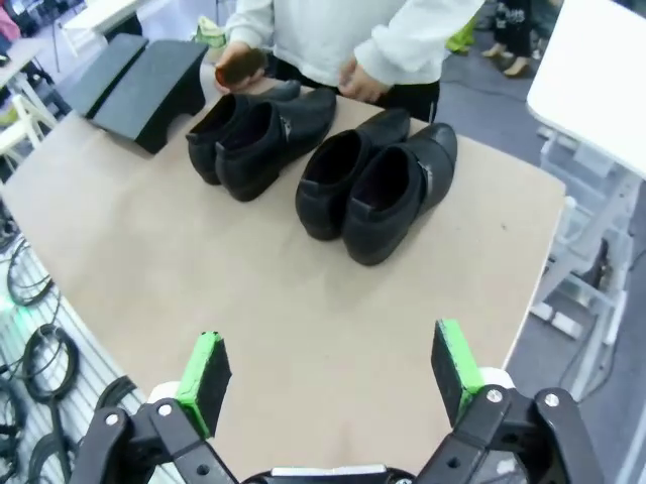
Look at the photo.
[request] Do you know how wide the black shoe at <407, 178> is? Answer in inches.
[reply] 3.7 in or so.
[request] What's the z-distance of the black shoe at <407, 178> from the camera? Answer in inches.
[reply] It's about 17.6 in away.
